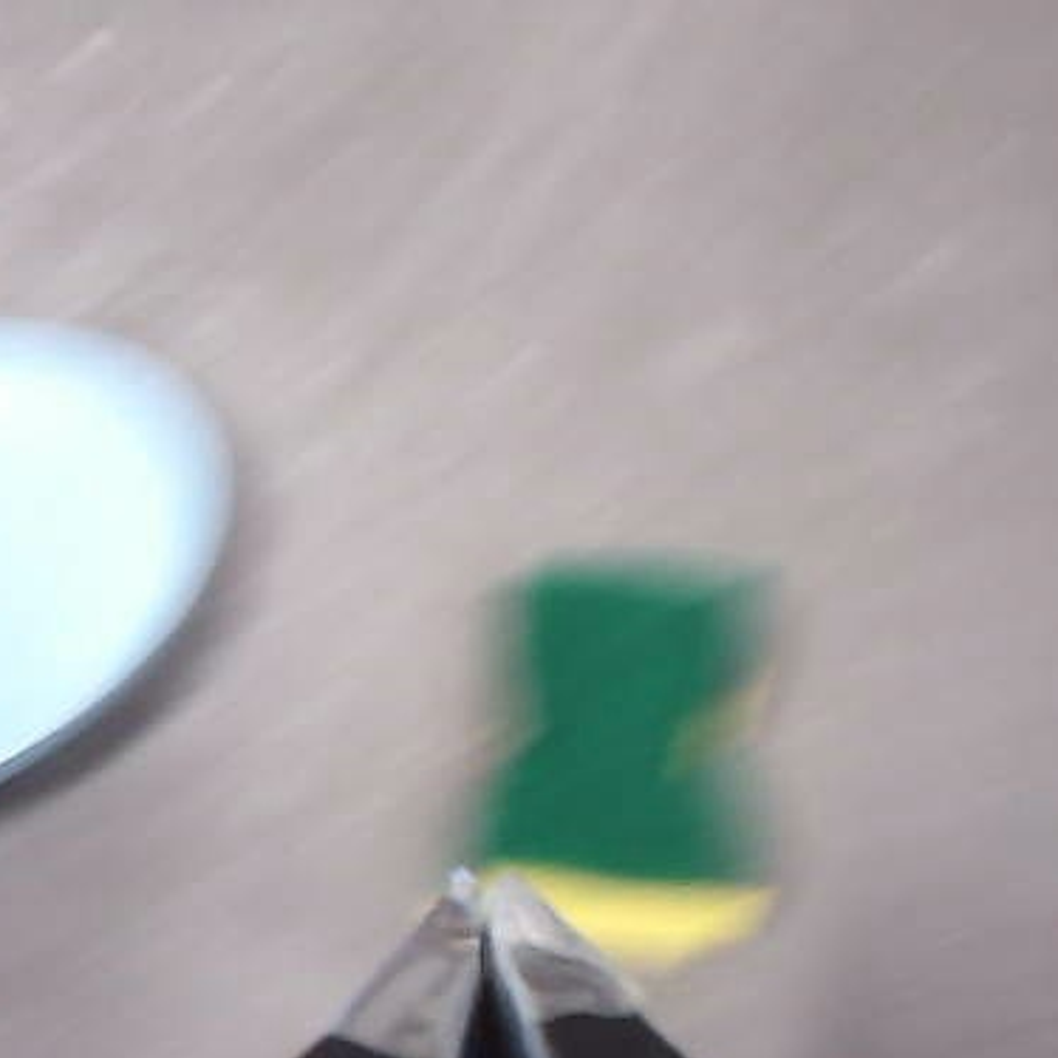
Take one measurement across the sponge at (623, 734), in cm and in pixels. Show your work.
Real size ≈ 10.7 cm
Edges: (623, 558), (623, 957)
Size in pixels = 957 - 558 = 399 px
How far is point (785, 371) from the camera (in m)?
0.452
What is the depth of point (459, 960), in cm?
11.0
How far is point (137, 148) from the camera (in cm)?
57.0
